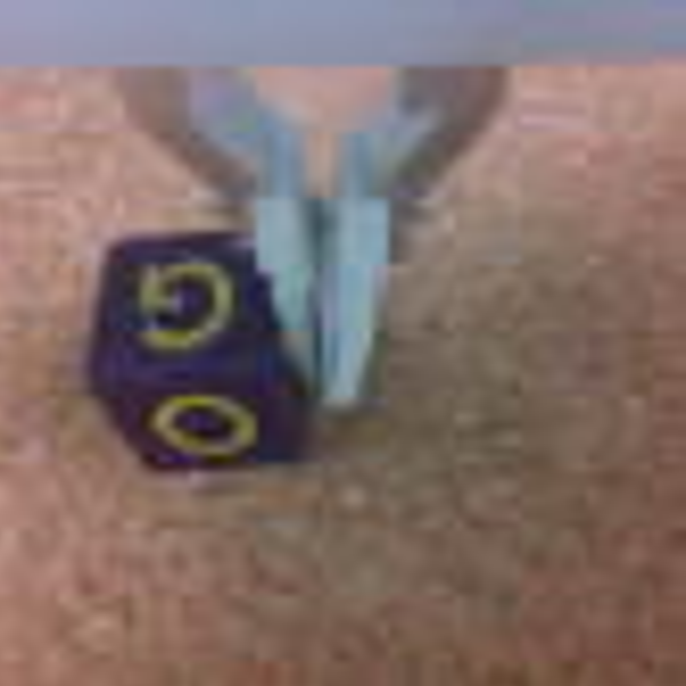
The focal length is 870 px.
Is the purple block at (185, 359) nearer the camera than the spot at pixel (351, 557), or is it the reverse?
The spot at pixel (351, 557).
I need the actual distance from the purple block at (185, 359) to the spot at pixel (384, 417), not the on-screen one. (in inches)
2.4 inches.
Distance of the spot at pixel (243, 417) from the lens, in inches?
9.6 inches.
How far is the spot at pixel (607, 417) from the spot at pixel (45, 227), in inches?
5.7 inches.
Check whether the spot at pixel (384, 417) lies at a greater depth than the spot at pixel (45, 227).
No.
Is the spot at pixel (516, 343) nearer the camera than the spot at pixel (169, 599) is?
No.
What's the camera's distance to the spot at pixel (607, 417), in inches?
7.4 inches.
